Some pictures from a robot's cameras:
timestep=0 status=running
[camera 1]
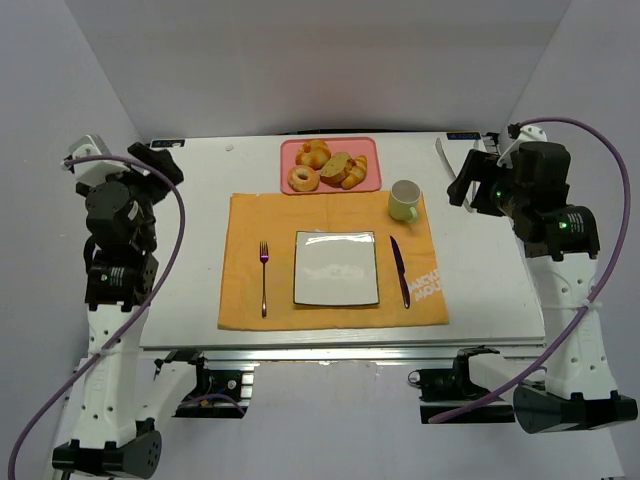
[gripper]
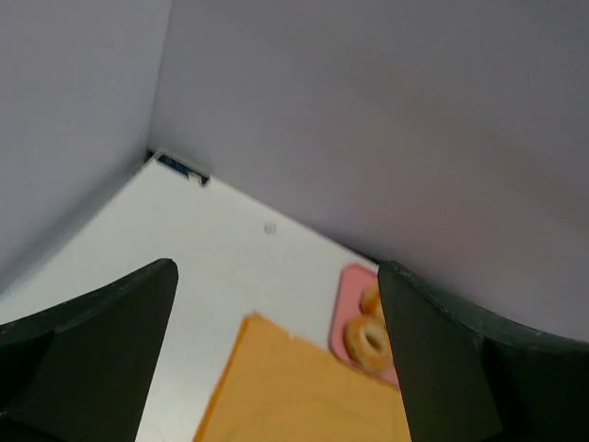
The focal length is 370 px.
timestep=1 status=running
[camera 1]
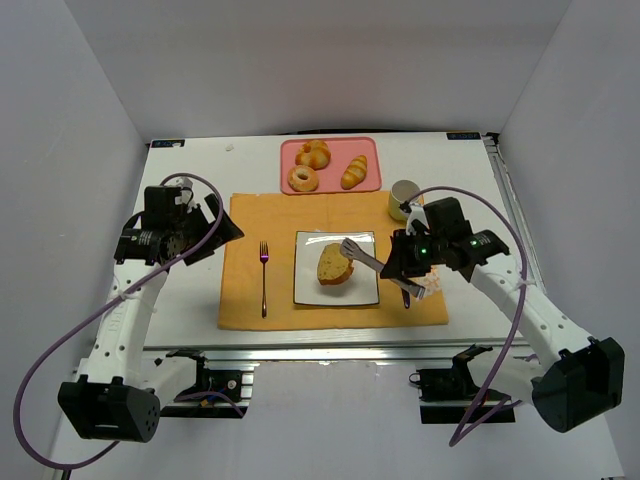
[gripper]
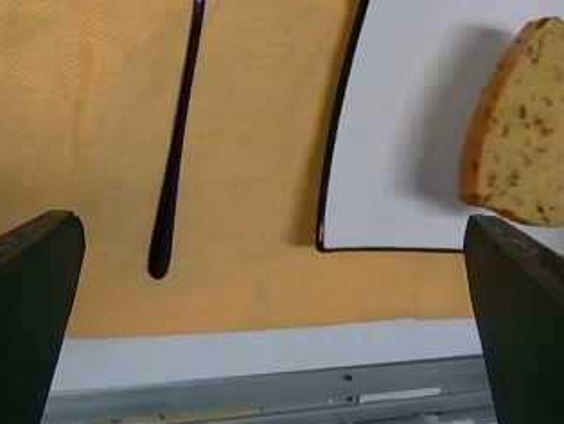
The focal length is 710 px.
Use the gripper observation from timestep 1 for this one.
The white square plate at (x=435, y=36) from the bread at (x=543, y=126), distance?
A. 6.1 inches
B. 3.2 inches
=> B
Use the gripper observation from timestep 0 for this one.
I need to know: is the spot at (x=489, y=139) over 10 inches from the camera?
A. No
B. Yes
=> B
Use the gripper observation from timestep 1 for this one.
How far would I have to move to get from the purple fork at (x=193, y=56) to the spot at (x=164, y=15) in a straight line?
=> 0.9 inches
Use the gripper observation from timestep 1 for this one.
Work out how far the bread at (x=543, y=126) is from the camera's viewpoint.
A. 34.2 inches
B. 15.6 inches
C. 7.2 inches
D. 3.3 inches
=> B
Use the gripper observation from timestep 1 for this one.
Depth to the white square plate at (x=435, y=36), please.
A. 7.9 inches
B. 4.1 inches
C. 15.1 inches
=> C
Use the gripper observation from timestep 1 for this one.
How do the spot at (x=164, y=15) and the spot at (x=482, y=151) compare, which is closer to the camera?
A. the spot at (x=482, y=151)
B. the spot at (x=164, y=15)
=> B
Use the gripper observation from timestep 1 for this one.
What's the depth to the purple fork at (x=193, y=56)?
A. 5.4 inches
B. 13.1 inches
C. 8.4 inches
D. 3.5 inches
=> B
